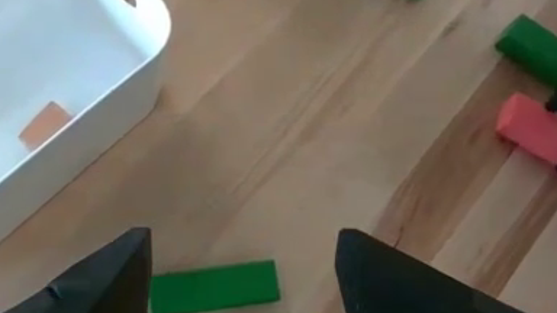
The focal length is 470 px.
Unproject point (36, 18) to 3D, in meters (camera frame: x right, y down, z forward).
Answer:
(-0.164, -0.095, 0.301)

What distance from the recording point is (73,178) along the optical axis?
275mm

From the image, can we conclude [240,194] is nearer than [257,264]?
No

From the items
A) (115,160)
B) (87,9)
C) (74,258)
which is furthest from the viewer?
(87,9)

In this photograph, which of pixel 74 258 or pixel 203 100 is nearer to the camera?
pixel 74 258

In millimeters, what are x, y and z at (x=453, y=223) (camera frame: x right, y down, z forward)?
(110, 43, 317)

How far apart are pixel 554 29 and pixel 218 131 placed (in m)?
0.261

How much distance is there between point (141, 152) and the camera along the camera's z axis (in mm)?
291

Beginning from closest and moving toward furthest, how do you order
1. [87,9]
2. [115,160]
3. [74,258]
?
[74,258] < [115,160] < [87,9]

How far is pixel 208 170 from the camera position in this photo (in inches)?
11.65

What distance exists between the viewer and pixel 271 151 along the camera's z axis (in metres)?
0.308

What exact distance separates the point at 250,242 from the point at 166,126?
9.2 cm

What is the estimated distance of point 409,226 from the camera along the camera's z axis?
1.019ft

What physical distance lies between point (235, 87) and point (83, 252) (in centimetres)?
14.4

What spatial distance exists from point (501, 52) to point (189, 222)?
0.831ft

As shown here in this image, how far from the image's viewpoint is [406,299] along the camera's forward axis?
0.262ft

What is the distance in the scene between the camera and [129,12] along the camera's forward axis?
0.883 ft

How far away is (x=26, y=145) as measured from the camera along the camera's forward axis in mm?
254

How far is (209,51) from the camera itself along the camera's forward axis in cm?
32.0

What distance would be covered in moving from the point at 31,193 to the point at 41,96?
81 millimetres

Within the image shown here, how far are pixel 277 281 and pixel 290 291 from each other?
1.6 centimetres

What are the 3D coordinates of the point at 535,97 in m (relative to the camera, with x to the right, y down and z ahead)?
(0.177, -0.041, 0.357)

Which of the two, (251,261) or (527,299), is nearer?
(251,261)
